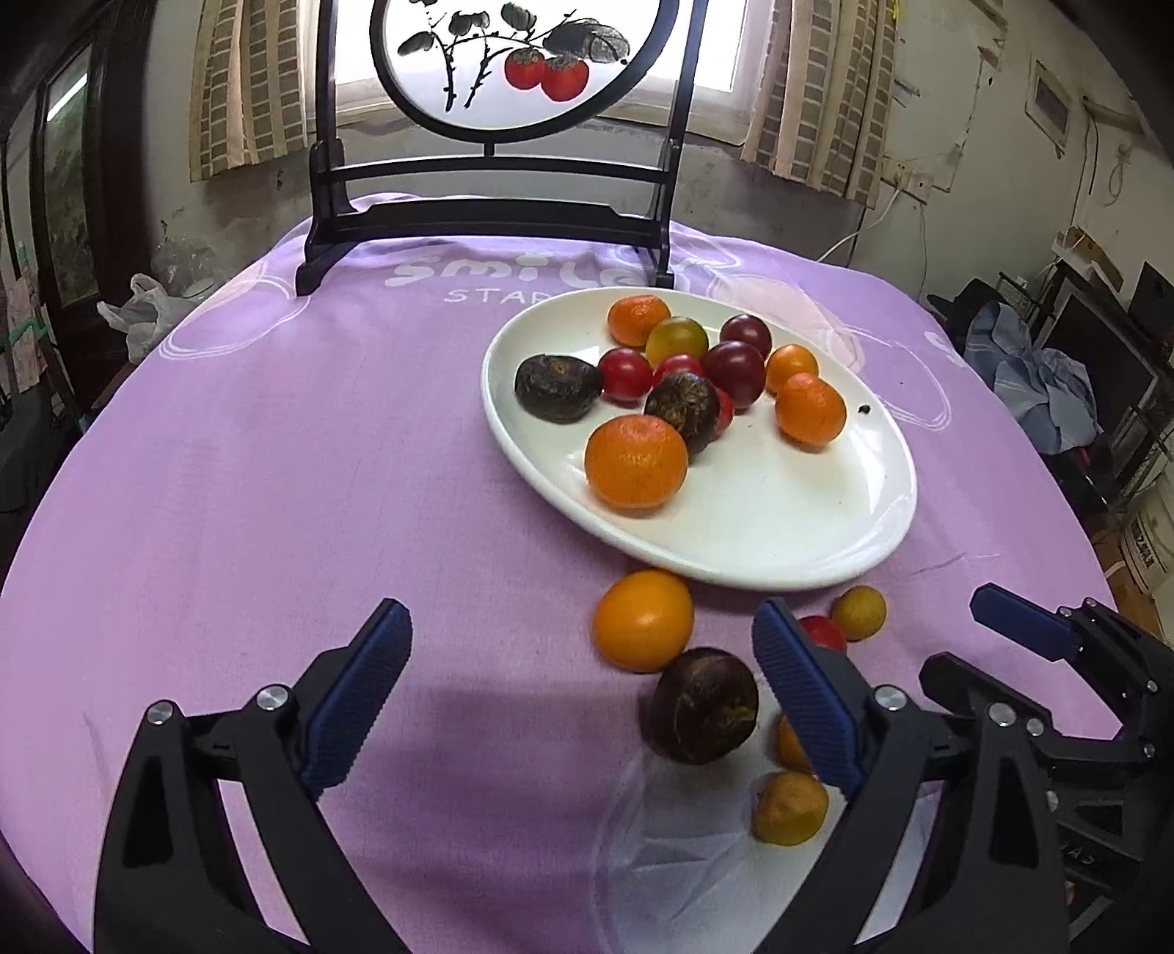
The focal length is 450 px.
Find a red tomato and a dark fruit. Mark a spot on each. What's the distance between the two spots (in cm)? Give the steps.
Red tomato: at (625, 372), depth ≈ 24.2 cm
Dark fruit: at (556, 389), depth ≈ 22.5 cm
Offset across the image ≈ 3.9 cm
Depth offset = 24.2 - 22.5 = 1.7 cm
Distance = √(offset across the image² + depth offset²) = √(3.9² + 1.7²) = 4.3 cm
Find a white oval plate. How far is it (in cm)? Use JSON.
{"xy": [772, 514], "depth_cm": 21.4}
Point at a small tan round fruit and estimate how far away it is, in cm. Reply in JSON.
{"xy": [792, 803], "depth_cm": 10.9}
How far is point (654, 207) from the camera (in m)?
0.380
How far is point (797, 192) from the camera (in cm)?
83.4
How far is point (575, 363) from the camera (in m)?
0.239
